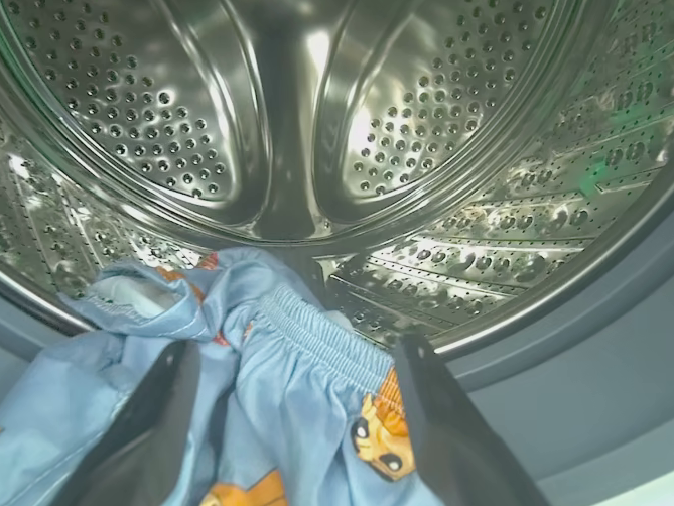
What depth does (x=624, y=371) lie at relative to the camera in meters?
0.18

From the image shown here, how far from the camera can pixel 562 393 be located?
0.19m

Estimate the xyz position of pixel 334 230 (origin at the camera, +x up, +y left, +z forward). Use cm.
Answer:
(2.2, 0.3, 47.9)

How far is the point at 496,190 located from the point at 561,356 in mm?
261

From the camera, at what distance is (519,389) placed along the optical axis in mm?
202

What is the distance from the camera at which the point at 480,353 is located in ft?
0.72

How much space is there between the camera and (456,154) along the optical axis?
0.46 meters

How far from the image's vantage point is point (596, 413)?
177 mm

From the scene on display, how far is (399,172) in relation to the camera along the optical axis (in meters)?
0.46

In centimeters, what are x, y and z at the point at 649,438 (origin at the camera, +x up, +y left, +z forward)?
(-5.9, -9.9, 16.3)

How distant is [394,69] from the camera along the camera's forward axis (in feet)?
1.34

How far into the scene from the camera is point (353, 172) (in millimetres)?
456

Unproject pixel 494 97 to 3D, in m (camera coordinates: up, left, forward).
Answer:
(0.131, -0.131, 0.430)
